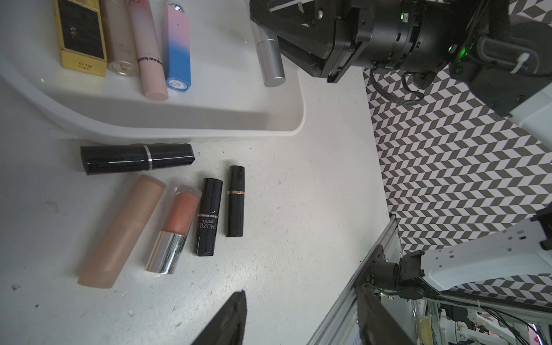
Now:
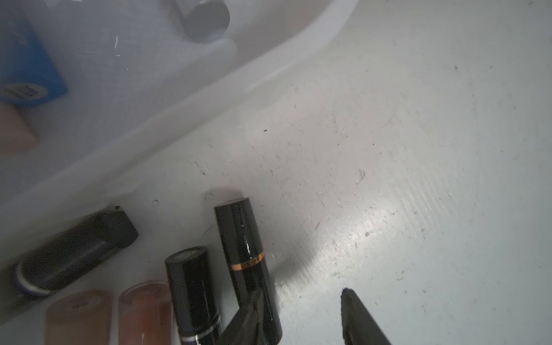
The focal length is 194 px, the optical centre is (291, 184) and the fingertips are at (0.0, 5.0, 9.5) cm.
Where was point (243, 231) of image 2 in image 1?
[241, 178]
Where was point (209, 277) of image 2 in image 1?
[220, 192]
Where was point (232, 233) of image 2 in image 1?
[237, 177]
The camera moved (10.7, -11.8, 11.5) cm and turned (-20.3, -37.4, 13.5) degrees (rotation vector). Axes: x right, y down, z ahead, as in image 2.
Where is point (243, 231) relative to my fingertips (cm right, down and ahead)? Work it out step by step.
In image 1: (241, 178)
Lens distortion: small
With the camera's turn undone = (241, 178) rotated by (20.3, 37.4, -13.5) degrees = (365, 98)
Parallax in y = 98 - 231 = -133 px
Pixels from centre = 98 - 184 = -86 px
Depth = (focal length × move down - pixels from centre × move ahead) / parallax = (194 × (-11.8) - (-86) × 11.5) / (-133) = (-2289.2 - (-989)) / (-133) = -1300.2 / (-133) = 9.8 cm
Right of the camera ≈ -2.5 cm
Down from the camera ≈ 2.2 cm
From the fingertips = (right, down, depth) - fingertips = (-2.5, 2.2, 9.8) - (0.0, 5.0, 9.5) = (-2.5, -2.8, 0.3) cm
Would the fingertips close on that exact spot? no
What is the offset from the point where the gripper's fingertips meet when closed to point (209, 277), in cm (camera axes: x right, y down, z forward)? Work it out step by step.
In image 1: (220, 192)
Lens distortion: small
With the camera's turn undone = (220, 192) rotated by (20.3, 37.4, -13.5) degrees = (347, 121)
Parallax in y = 121 - 277 = -156 px
Pixels from centre = 121 - 184 = -63 px
Depth = (focal length × move down - pixels from centre × move ahead) / parallax = (194 × (-11.8) - (-63) × 11.5) / (-156) = (-2289.2 - (-724.5)) / (-156) = -1564.7 / (-156) = 10.0 cm
Right of the camera ≈ -4.4 cm
Down from the camera ≈ 4.6 cm
From the fingertips = (right, down, depth) - fingertips = (-4.4, 4.6, 10.0) - (0.0, 5.0, 9.5) = (-4.4, -0.4, 0.5) cm
Would the fingertips close on that exact spot? maybe
